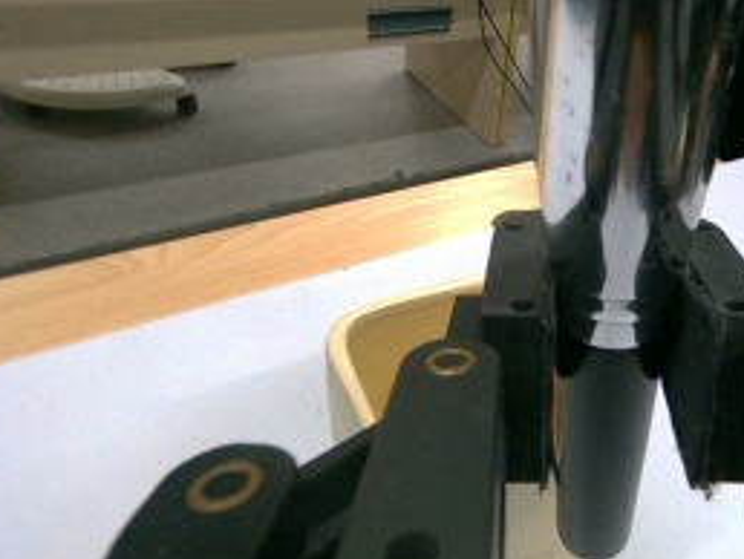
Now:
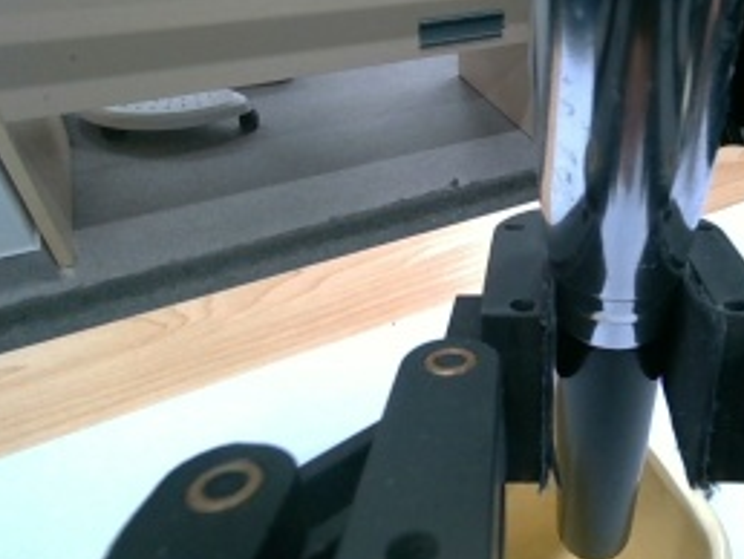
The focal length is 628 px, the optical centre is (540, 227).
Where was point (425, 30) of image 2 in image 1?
[373, 21]
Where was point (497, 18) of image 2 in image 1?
[446, 13]
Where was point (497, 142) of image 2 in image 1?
[442, 136]
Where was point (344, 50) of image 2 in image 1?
[291, 35]
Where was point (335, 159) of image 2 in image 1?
[277, 147]
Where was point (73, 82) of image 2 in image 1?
[0, 51]
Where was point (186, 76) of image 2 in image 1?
[124, 52]
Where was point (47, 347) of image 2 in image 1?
[0, 284]
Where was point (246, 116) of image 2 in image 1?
[184, 100]
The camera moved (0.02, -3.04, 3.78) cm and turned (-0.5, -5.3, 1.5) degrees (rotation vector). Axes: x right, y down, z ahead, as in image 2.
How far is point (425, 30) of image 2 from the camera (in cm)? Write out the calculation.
Same point in image 1: (373, 21)
Lens distortion: small
With the camera's turn undone = (373, 21) rotated by (0.5, 5.3, -1.5) degrees = (428, 23)
Parallax in y = 23 - 30 = -7 px, too small to triangulate
Depth by eye ≈ 140.2 cm
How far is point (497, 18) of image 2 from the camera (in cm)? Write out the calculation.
Same point in image 1: (446, 13)
Lens distortion: small
With the camera's turn undone = (446, 13) rotated by (0.5, 5.3, -1.5) degrees = (499, 11)
Parallax in y = 11 - 18 = -7 px, too small to triangulate
Depth by eye ≈ 147.3 cm
